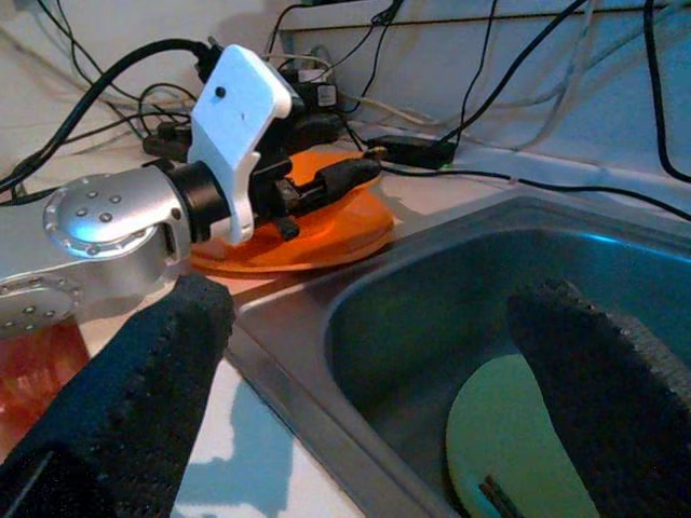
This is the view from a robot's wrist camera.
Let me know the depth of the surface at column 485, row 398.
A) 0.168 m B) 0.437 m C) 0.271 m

B

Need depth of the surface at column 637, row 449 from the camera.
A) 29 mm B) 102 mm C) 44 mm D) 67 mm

D

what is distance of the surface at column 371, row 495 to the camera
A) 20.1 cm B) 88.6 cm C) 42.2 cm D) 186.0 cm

A

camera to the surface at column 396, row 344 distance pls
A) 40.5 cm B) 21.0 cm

A

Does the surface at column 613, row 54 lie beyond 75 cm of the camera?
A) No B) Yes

A

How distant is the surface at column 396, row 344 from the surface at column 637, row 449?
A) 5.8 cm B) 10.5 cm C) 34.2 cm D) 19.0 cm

C

